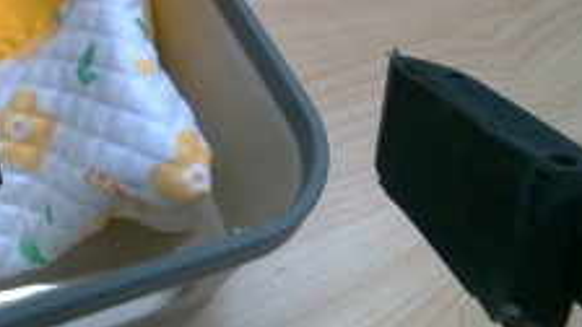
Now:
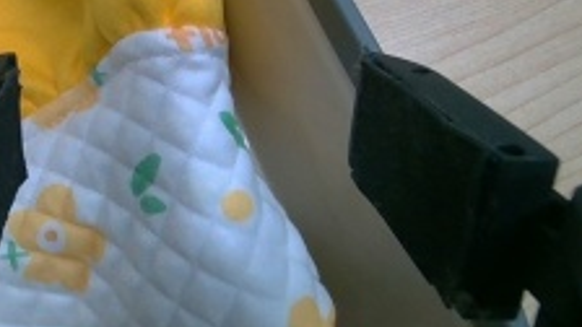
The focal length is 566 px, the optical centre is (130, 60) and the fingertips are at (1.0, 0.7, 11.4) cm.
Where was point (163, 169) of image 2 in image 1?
[97, 52]
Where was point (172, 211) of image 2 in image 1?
[102, 76]
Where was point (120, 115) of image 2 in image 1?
[72, 31]
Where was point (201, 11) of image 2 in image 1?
out of view
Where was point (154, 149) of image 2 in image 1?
[92, 41]
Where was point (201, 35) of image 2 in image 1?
out of view
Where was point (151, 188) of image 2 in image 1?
[89, 68]
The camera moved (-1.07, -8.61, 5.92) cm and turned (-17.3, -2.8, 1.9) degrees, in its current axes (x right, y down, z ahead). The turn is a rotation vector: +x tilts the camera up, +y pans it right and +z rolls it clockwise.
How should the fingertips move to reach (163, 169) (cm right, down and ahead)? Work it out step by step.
In image 1: (97, 52)
Lens distortion: small
Without the rotation = (97, 52) rotated by (17.3, 2.8, -1.9) degrees = (121, -124)
Shift in y = -124 − 169 = -293 px
Pixels from centre = -124 − 60 = -184 px
Depth = (focal length × move down − pixels from centre × move ahead) ÷ shift = (566 × (-8.61) − (-184) × 5.92) ÷ (-293) = (-4873.26 − (-1089.28)) ÷ (-293) = -3783.98 ÷ (-293) = 12.9 cm
Right of the camera = (x − centre x) × depth ÷ focal length = (163 − 130) × 12.9 ÷ 566 = 0.8 cm
Down from the camera = (y − centre y) × depth ÷ focal length = (169 − 60) × 12.9 ÷ 566 = 2.5 cm
From the fingertips = (right, down, depth) − fingertips = (0.8, 2.5, 12.9) − (1.0, 0.7, 11.4) = (-0.2, 1.8, 1.5) cm
Between the fingers? no
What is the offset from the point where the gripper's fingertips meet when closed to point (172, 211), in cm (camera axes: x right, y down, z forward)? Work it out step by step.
In image 1: (102, 76)
Lens distortion: small
Without the rotation = (102, 76) rotated by (17.3, 2.8, -1.9) degrees = (127, -98)
Shift in y = -98 − 211 = -309 px
Pixels from centre = -98 − 60 = -158 px
Depth = (focal length × move down − pixels from centre × move ahead) ÷ shift = (566 × (-8.61) − (-158) × 5.92) ÷ (-309) = (-4873.26 − (-935.36)) ÷ (-309) = -3937.9 ÷ (-309) = 12.7 cm
Right of the camera = (x − centre x) × depth ÷ focal length = (172 − 130) × 12.7 ÷ 566 = 0.9 cm
Down from the camera = (y − centre y) × depth ÷ focal length = (211 − 60) × 12.7 ÷ 566 = 3.4 cm
From the fingertips = (right, down, depth) − fingertips = (0.9, 3.4, 12.7) − (1.0, 0.7, 11.4) = (-0.1, 2.7, 1.3) cm
Between the fingers? no
